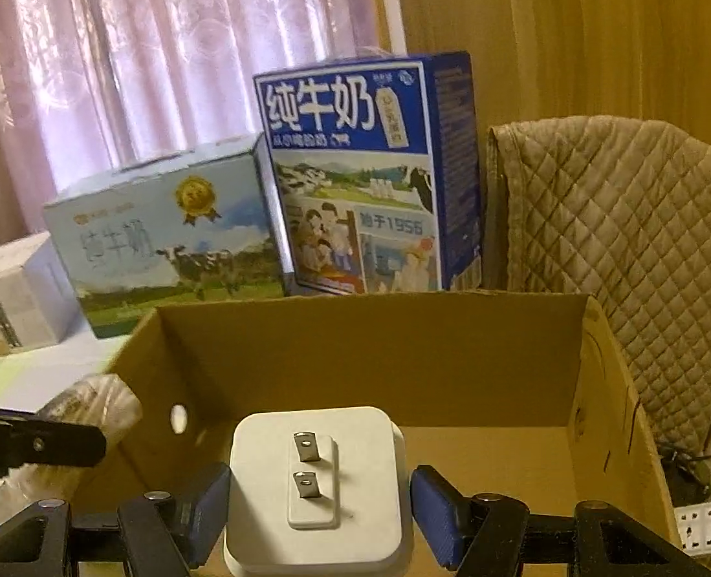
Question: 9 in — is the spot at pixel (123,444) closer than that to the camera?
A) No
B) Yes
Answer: A

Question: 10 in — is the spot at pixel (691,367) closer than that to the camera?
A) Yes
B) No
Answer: B

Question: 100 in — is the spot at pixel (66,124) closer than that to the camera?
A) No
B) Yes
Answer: B

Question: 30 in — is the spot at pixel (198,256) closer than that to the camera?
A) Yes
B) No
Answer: A

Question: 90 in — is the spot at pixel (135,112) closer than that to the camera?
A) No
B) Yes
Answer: B

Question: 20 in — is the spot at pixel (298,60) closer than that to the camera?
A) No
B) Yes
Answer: A

